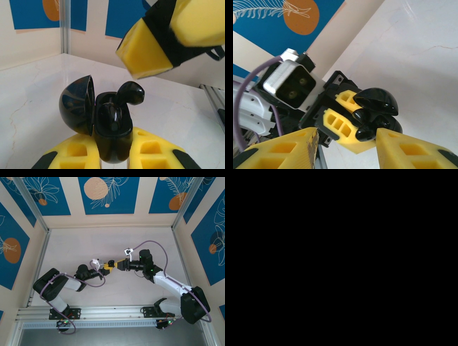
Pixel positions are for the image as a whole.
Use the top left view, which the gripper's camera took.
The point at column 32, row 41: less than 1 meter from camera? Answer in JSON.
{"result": true}
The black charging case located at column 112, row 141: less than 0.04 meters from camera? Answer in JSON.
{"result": false}
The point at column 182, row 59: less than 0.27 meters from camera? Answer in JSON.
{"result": true}
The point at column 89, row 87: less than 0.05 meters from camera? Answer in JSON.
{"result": false}
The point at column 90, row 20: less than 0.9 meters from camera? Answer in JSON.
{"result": true}
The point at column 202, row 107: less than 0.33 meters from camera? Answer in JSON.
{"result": false}
